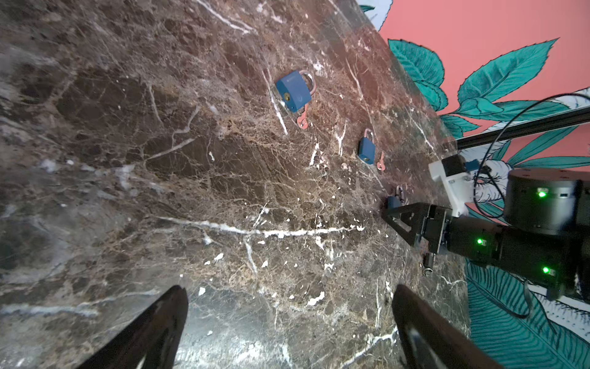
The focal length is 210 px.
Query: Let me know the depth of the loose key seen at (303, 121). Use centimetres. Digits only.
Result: 30.3
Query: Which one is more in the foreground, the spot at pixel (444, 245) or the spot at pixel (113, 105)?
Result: spot at pixel (113, 105)
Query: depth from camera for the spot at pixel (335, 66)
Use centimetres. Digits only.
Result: 37.9
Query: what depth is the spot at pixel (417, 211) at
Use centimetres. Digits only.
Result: 32.2
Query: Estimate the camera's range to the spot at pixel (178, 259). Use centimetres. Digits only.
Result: 18.6
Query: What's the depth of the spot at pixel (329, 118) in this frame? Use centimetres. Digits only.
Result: 34.6
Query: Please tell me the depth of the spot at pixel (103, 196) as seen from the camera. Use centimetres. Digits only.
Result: 16.2
